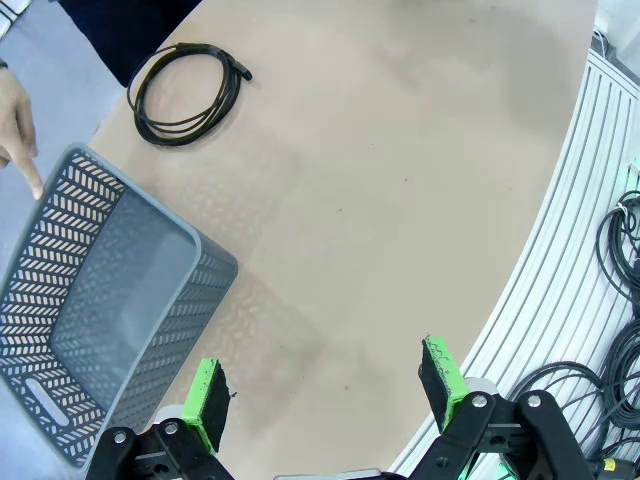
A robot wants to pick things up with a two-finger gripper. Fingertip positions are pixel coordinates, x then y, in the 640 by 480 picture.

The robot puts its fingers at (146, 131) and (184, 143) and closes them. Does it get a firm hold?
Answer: No

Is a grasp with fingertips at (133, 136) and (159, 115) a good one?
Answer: Yes

